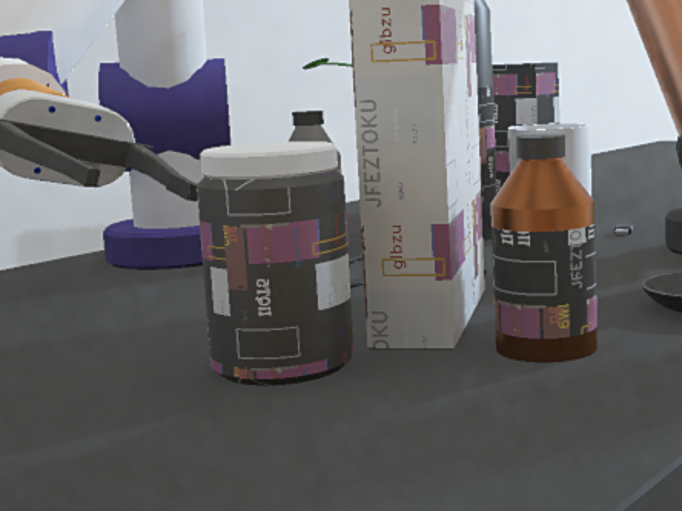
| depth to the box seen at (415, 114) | 61.9 cm |
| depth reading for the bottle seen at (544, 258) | 58.8 cm |
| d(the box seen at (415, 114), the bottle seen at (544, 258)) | 12.0 cm |
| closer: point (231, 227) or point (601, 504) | point (601, 504) |
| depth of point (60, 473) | 48.8 cm |
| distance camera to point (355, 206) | 133.0 cm |
